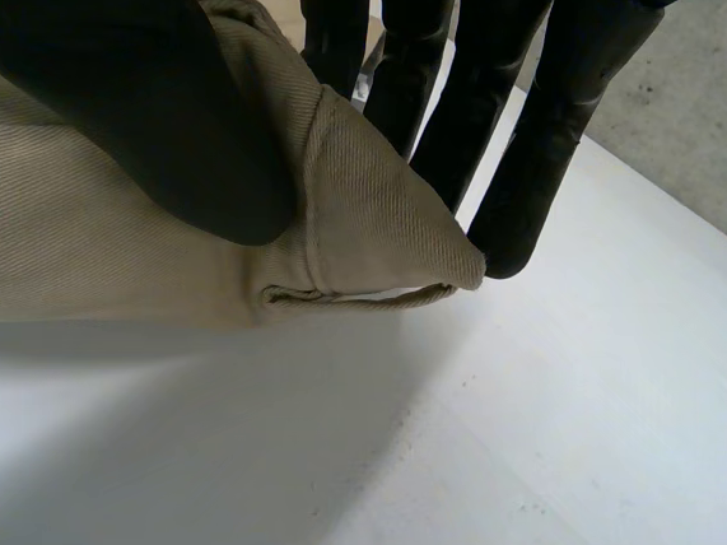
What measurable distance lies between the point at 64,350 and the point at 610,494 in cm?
19.3

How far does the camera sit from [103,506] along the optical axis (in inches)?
4.52

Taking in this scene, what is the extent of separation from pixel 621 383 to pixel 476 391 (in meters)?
0.096

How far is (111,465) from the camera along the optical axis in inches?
4.77

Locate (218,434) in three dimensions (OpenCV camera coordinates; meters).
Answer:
(-0.040, 0.045, 0.138)

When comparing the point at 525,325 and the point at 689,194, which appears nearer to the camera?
the point at 525,325

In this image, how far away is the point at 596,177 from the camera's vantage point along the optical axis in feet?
1.655

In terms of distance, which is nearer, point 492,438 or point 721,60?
point 492,438

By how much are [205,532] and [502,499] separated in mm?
96

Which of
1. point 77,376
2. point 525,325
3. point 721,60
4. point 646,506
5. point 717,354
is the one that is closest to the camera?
point 77,376

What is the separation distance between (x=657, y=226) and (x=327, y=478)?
1.468ft

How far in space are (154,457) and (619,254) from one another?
348mm

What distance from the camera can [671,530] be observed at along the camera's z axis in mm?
193

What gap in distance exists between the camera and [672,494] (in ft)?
0.681

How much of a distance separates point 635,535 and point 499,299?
0.109m

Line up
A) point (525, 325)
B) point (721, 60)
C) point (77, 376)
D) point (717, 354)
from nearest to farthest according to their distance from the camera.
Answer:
point (77, 376) → point (525, 325) → point (717, 354) → point (721, 60)

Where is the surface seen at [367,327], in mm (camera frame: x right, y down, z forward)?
(1, 21, 193)

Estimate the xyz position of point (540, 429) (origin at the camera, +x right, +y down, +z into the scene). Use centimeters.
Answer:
(6.8, 6.1, 19.7)

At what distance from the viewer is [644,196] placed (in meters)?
0.537

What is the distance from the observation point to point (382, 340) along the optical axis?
192 millimetres

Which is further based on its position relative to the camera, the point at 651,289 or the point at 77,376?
the point at 651,289

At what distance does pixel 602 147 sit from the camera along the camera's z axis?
624mm

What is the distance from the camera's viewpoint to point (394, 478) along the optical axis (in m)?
0.154
